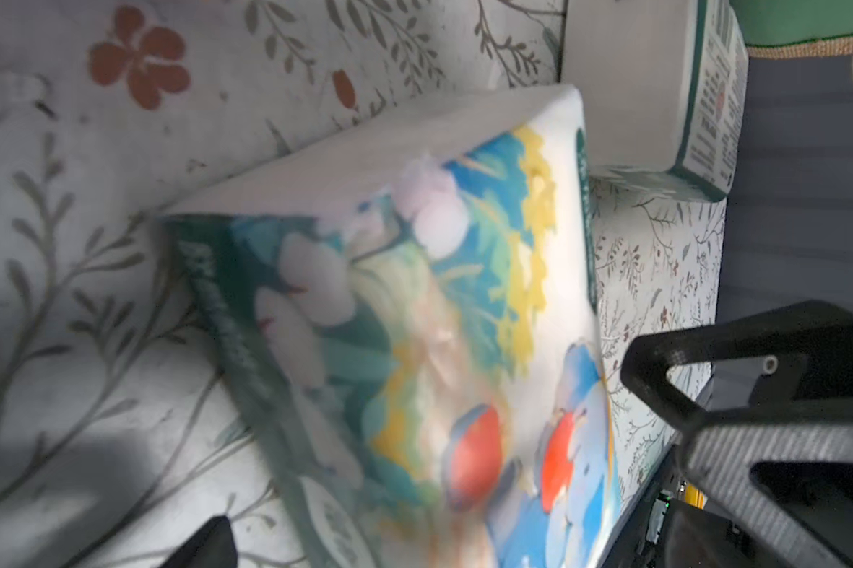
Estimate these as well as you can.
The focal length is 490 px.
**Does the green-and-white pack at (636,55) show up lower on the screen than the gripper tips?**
no

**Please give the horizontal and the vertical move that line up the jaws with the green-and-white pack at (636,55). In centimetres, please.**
7.4 centimetres right / 6.9 centimetres up

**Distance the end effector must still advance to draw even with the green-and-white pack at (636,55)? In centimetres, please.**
14.6 centimetres

